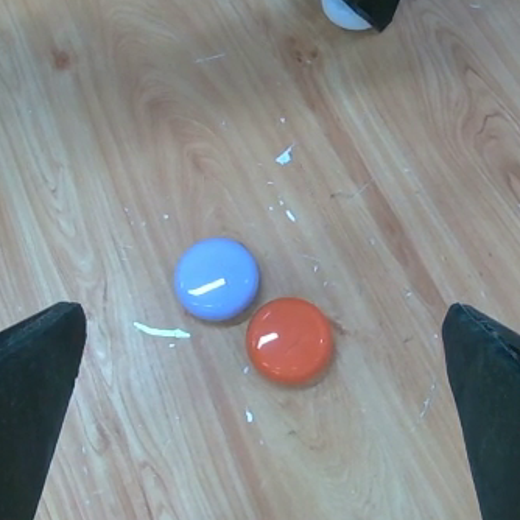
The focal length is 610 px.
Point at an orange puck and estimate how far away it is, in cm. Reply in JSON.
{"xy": [290, 337], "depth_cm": 33.8}
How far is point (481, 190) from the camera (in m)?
0.396
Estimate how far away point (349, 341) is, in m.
0.359
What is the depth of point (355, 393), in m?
0.349
